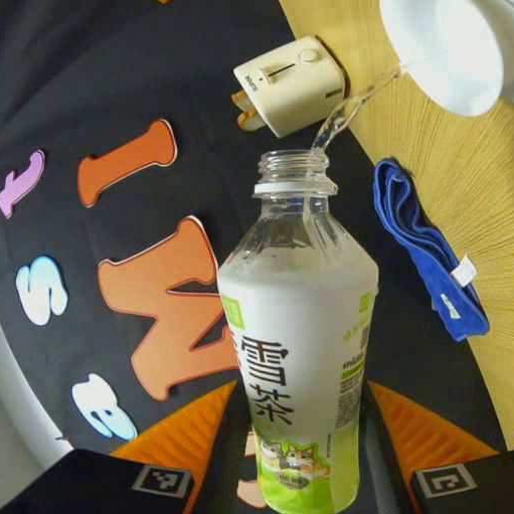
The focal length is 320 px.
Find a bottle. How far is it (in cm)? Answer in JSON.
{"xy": [296, 273], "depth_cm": 9.0}
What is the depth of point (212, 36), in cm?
59.8
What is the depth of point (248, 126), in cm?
55.2
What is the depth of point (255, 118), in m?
0.531
